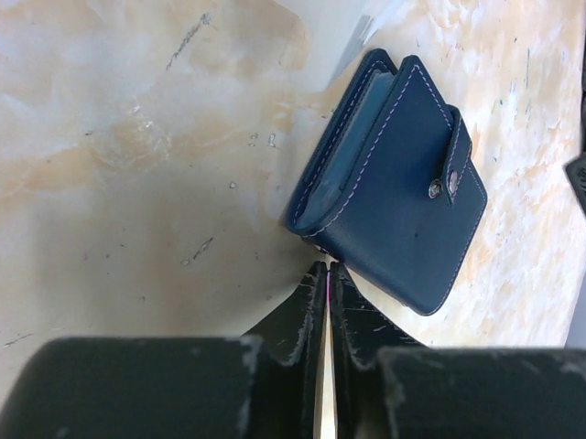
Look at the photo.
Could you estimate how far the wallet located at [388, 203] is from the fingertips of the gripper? 0.034m
